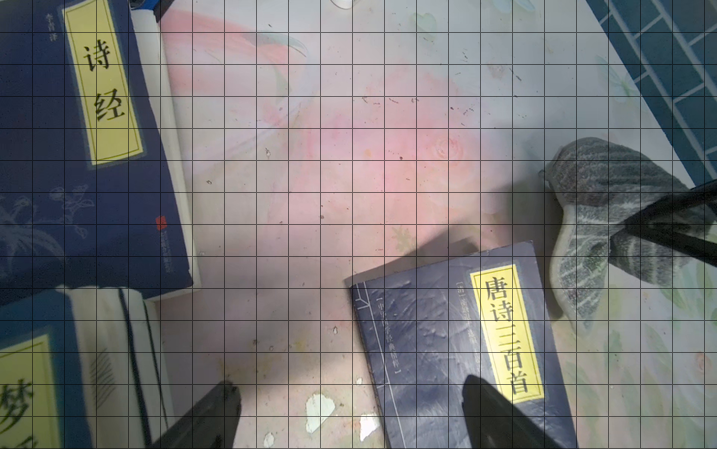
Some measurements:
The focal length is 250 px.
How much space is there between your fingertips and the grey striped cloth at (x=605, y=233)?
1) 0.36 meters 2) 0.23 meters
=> 2)
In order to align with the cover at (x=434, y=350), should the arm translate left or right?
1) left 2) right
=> 2)
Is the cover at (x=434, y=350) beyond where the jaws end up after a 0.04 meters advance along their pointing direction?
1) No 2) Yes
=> 2)
